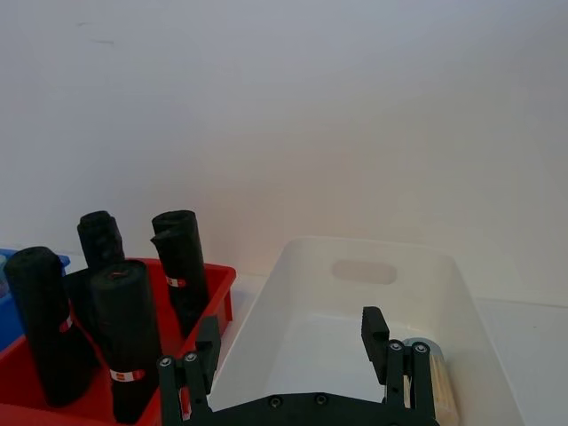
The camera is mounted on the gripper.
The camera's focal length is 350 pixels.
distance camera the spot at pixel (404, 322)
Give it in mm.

440 mm

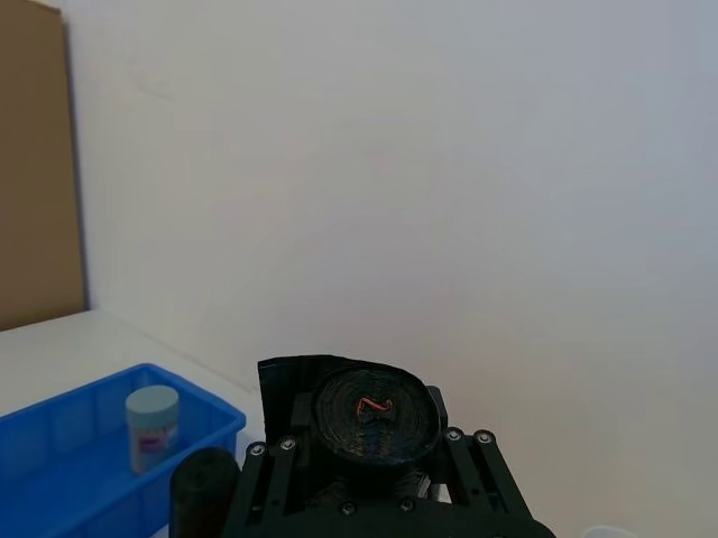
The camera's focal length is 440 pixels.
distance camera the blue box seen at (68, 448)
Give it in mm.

467 mm

